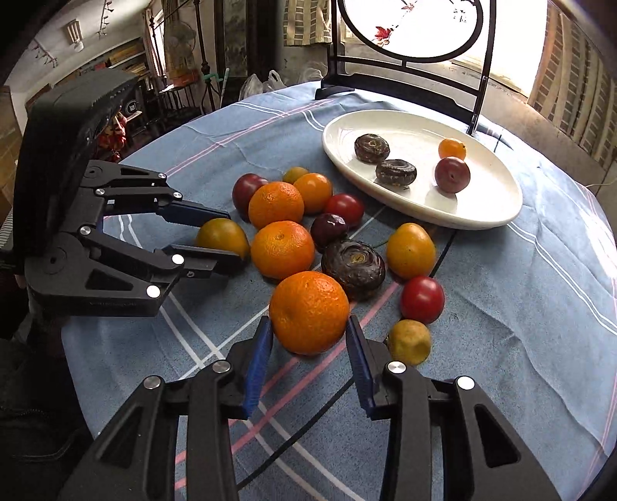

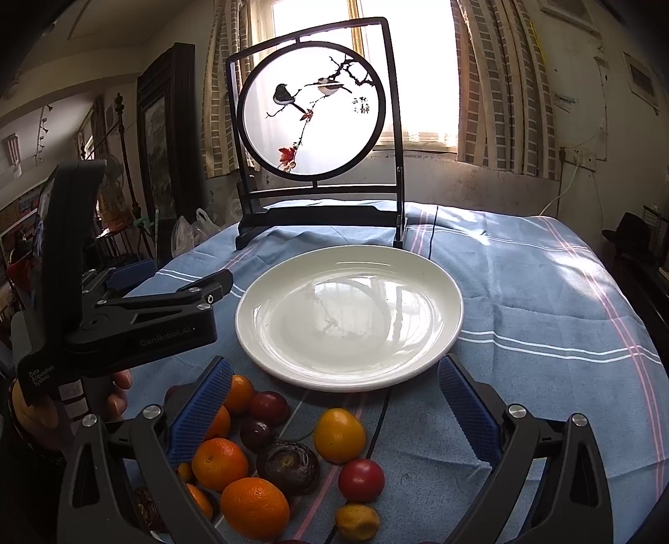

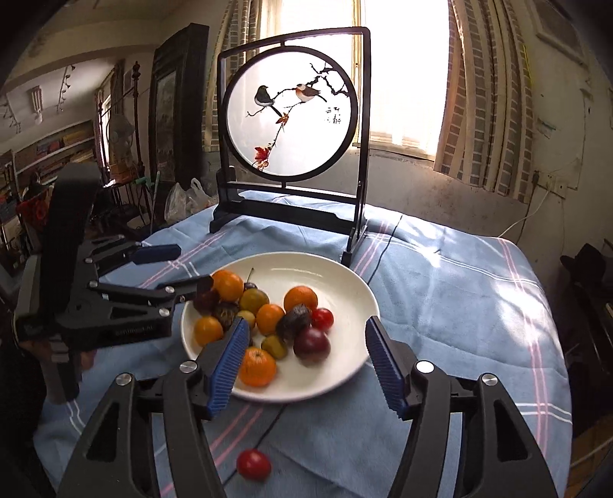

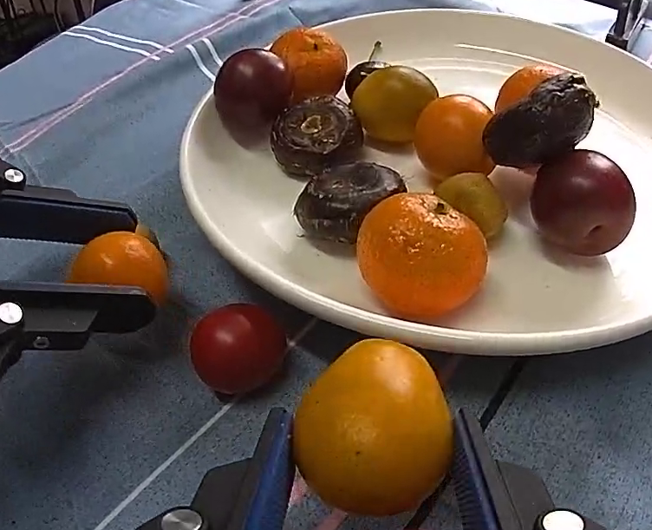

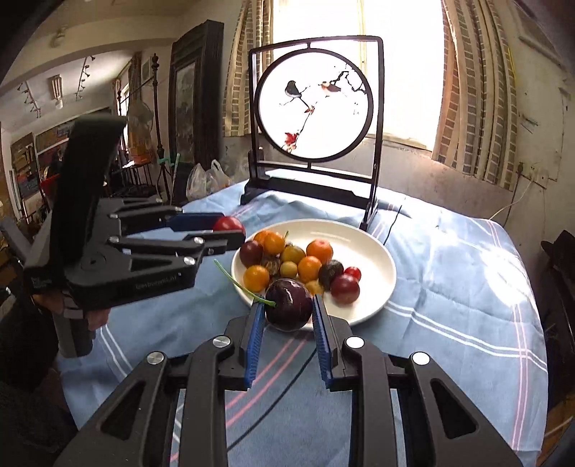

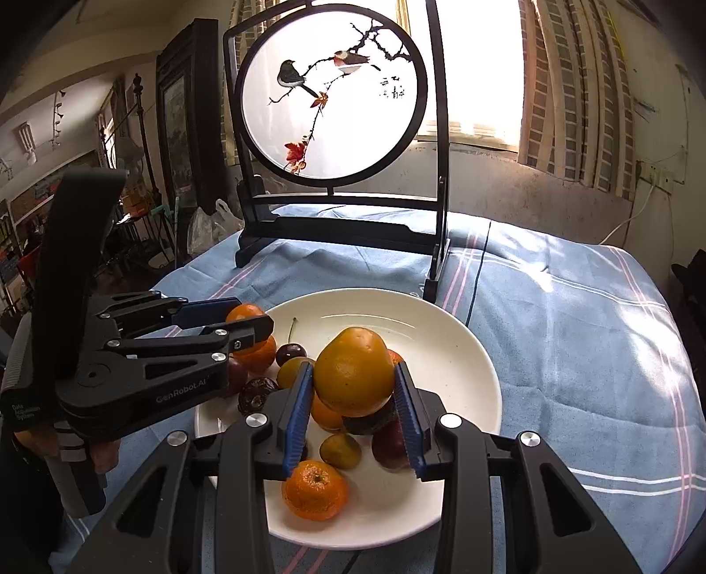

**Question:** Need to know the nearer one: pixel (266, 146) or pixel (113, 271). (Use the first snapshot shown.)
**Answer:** Pixel (113, 271).

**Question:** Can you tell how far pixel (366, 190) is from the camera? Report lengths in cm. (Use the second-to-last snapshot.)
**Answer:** 66.4 cm.

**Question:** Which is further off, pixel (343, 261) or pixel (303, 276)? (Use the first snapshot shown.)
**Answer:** Pixel (343, 261).

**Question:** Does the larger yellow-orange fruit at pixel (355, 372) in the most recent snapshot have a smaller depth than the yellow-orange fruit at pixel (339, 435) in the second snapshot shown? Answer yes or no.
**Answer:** Yes.

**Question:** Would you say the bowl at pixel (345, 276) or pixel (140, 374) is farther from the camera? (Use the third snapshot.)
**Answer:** The bowl at pixel (345, 276).

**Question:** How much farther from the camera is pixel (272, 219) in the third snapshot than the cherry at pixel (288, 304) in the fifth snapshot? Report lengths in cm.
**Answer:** 42.2 cm.

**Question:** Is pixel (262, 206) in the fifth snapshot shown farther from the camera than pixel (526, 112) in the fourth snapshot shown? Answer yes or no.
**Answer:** Yes.

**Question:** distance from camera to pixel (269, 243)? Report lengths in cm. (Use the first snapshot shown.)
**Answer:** 15.1 cm.

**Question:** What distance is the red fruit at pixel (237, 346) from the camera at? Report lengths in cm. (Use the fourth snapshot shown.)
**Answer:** 16.0 cm.

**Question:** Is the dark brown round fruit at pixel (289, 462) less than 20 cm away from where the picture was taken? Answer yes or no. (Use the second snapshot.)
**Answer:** Yes.

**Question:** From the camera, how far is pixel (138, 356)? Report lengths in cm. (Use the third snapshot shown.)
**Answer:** 23.6 cm.

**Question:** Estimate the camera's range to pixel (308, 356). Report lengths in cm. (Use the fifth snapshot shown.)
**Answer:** 23.7 cm.

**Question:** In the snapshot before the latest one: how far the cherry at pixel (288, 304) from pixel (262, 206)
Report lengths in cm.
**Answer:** 46.4 cm.

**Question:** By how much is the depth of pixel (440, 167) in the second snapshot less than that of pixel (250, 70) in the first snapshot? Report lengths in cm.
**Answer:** 19.0 cm.

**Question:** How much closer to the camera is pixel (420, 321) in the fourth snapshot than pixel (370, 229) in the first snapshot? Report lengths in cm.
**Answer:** 2.8 cm.

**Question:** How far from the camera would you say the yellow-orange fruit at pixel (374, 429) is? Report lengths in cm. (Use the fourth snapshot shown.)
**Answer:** 10.6 cm.

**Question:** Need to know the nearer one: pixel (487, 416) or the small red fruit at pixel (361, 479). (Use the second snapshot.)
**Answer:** Pixel (487, 416).

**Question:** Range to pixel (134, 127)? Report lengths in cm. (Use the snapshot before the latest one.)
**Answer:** 181.8 cm.

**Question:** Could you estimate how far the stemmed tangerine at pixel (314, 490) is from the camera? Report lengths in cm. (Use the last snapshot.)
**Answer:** 13.4 cm.

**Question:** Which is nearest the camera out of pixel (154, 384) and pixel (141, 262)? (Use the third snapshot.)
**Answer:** Pixel (154, 384).

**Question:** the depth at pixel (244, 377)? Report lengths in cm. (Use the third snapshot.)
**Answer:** 21.0 cm.

